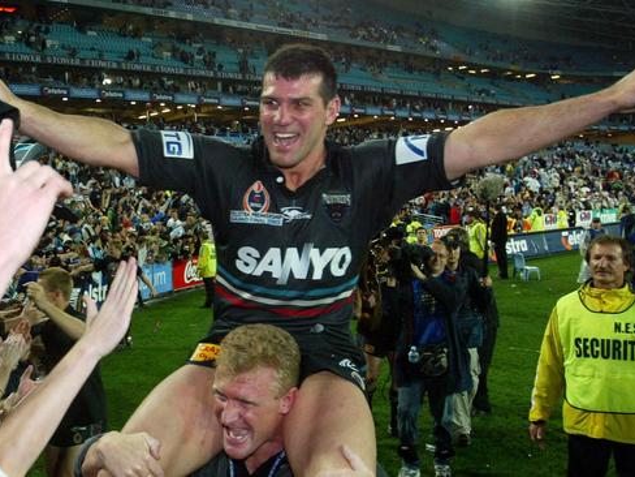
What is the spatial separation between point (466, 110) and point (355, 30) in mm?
12700

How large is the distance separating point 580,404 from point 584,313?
72 centimetres

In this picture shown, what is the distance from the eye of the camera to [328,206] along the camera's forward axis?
135 inches

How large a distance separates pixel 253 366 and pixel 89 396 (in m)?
3.86

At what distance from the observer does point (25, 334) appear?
17.1 feet

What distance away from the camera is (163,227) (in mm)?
21499

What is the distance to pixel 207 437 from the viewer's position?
3.15 meters

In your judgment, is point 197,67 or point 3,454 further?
point 197,67

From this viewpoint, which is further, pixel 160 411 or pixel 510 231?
pixel 510 231

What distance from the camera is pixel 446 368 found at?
7.58 metres

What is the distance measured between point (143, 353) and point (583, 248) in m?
9.22

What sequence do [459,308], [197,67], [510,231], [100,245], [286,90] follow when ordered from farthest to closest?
[197,67] → [510,231] → [100,245] → [459,308] → [286,90]

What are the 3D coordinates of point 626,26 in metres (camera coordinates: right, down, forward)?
(30.42, -20.84, 69.57)

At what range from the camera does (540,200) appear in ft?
114

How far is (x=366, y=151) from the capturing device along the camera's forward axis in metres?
3.63

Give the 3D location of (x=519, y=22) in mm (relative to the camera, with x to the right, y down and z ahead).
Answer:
(21533, -22942, 74850)

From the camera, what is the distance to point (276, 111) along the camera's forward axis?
335cm

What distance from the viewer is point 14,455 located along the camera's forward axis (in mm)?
1975

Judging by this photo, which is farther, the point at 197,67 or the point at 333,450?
the point at 197,67

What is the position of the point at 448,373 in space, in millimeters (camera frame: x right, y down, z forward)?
(1417, 1461, 7600)

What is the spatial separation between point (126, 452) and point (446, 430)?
17.9ft

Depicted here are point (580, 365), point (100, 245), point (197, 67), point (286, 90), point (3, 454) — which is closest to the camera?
point (3, 454)

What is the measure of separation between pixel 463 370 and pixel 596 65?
249 feet
